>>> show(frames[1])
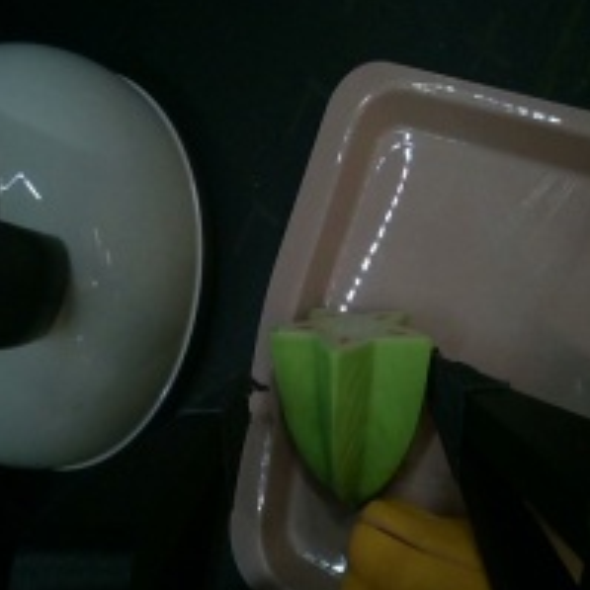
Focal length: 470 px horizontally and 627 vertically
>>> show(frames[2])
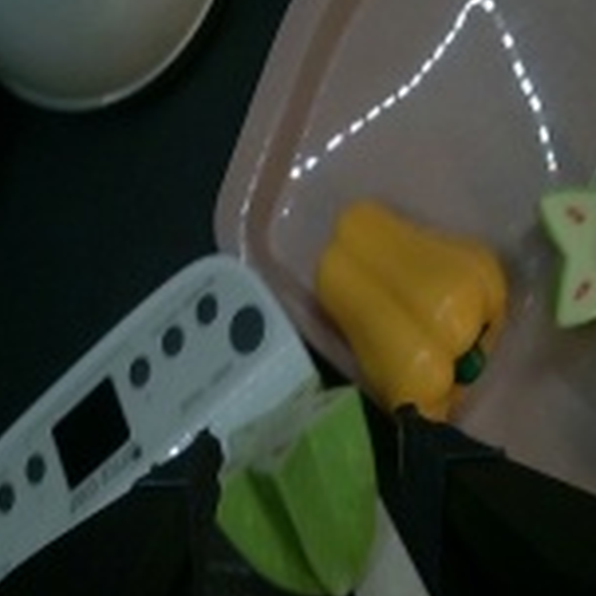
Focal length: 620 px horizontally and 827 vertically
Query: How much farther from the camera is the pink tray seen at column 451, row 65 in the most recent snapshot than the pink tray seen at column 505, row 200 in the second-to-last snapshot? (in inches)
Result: 3.0 inches
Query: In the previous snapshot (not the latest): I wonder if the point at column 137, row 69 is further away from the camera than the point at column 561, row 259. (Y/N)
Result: Y
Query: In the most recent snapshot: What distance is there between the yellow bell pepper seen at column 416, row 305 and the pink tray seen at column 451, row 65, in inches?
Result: 3.2 inches
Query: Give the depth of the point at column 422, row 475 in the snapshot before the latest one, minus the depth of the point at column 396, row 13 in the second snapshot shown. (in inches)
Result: -3.2 inches
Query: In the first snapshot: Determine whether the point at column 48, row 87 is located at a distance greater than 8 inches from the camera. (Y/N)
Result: N
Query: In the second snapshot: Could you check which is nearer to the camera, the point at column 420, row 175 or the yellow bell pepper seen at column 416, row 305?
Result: the yellow bell pepper seen at column 416, row 305
